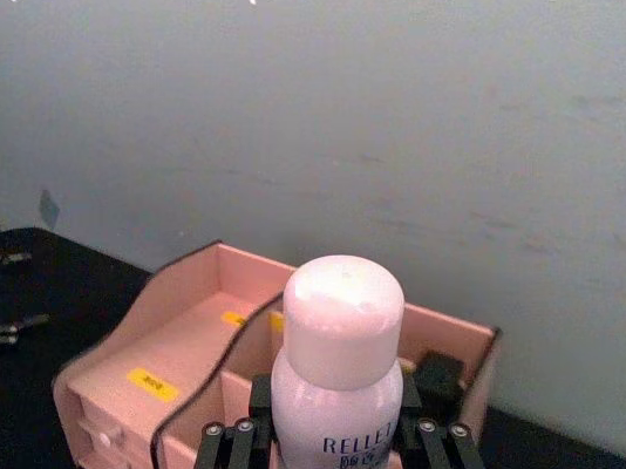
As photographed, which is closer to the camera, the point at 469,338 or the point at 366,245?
the point at 469,338

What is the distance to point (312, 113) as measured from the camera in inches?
18.07

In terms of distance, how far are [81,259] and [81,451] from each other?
0.424 meters

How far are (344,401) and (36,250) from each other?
2.598 ft

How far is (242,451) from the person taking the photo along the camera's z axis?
125 mm

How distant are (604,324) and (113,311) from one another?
1.804 feet

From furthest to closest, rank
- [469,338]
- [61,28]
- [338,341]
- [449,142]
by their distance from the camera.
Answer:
[61,28] → [449,142] → [469,338] → [338,341]

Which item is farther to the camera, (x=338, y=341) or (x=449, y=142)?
(x=449, y=142)

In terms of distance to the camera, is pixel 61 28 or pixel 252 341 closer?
pixel 252 341

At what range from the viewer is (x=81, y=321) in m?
0.575

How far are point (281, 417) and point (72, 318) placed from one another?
0.539 meters

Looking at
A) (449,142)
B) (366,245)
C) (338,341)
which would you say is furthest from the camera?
(366,245)

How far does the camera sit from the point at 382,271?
0.130 m

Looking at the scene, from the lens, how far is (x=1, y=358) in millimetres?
502

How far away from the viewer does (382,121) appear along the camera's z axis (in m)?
0.423

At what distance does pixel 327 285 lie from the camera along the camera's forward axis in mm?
122

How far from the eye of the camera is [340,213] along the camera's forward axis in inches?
18.98

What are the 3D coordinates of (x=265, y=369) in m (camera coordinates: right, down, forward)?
(-0.040, 0.113, 0.382)

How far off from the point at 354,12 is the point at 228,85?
6.57 inches

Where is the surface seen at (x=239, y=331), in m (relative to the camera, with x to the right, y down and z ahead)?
(-0.055, 0.073, 0.345)

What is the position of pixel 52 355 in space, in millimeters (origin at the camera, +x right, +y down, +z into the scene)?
(-293, 137, 510)

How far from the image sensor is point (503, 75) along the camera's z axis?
357mm

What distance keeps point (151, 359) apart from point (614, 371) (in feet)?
1.273
